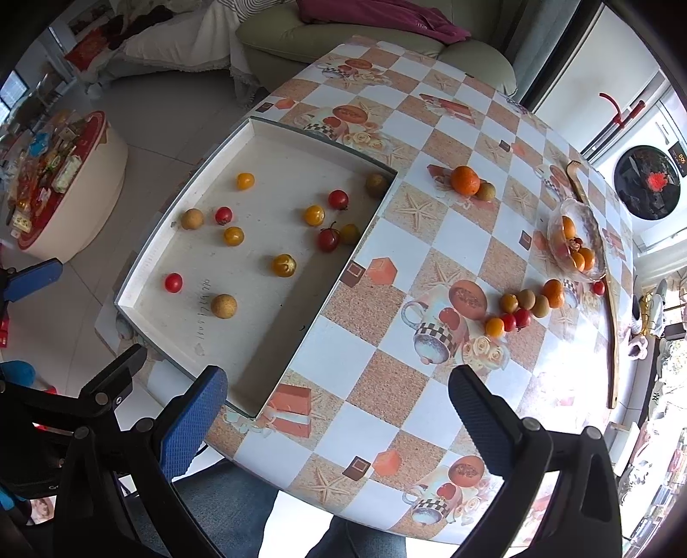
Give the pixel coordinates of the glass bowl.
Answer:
(594, 227)

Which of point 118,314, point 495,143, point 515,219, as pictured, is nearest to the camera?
point 118,314

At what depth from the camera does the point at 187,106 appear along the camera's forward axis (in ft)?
3.345

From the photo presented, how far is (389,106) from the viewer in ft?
1.071

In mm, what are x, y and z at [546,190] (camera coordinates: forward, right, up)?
(308, 342, 167)

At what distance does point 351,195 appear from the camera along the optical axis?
0.943ft

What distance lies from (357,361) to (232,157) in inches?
11.62

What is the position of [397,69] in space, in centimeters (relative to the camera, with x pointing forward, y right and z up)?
(35.2, 11.2, 41.7)

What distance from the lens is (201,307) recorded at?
25.4 cm

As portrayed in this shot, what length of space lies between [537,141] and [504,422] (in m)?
0.531

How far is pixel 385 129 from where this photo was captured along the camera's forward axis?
31.5cm

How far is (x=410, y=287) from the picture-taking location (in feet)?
0.886

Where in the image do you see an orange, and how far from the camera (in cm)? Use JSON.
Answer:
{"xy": [465, 180], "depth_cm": 27.1}

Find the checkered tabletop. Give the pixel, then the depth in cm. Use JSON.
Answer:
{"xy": [434, 240], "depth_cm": 28.2}

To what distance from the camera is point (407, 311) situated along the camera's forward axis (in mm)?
265

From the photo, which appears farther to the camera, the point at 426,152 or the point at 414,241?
the point at 426,152

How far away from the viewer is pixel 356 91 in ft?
1.093

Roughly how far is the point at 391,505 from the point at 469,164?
443mm

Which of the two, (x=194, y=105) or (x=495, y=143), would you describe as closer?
(x=495, y=143)

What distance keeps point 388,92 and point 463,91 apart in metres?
0.158
